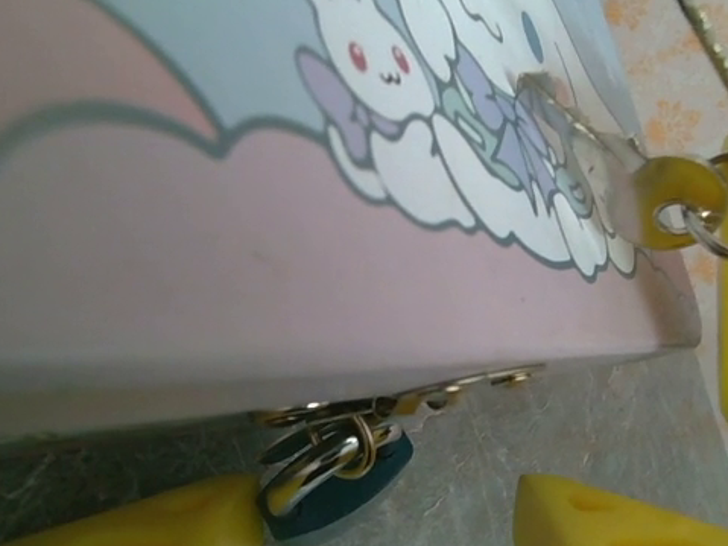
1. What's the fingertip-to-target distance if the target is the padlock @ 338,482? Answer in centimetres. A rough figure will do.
1 cm
